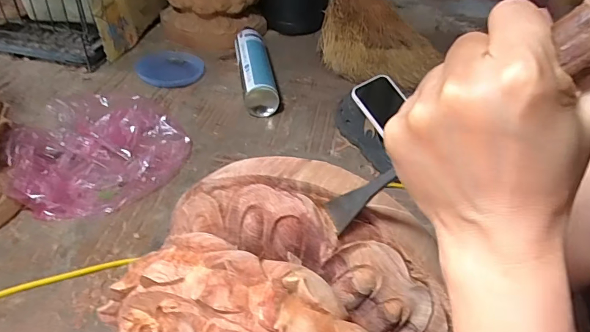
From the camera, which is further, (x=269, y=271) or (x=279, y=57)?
(x=279, y=57)

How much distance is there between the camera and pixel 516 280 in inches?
6.73

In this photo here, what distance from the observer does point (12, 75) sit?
2.730 ft

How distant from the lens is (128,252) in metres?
0.54

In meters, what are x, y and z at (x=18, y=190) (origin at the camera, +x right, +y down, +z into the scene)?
(-0.356, 0.032, 0.539)

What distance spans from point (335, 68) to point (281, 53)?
17.4 cm

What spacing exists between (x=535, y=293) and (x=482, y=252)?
24 mm

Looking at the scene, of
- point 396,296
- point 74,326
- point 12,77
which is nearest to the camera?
point 396,296

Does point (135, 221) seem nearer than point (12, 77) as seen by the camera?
Yes

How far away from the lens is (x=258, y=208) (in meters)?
0.28

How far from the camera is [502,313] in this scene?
0.17 metres

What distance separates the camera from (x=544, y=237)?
0.17m

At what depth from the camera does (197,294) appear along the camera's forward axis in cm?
22.3

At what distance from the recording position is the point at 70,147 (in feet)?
2.06

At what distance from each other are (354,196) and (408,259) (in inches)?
2.10

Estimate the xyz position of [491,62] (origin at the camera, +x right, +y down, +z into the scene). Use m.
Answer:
(0.076, -0.040, 0.162)

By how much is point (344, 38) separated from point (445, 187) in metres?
0.76

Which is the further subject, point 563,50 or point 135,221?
point 135,221

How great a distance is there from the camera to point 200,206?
0.32 meters

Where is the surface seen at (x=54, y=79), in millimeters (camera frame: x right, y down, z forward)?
(-477, -173, 829)

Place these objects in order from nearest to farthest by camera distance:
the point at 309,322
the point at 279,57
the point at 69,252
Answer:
1. the point at 309,322
2. the point at 69,252
3. the point at 279,57

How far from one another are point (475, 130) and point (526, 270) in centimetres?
6.1

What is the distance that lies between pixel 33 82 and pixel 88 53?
11.9 cm
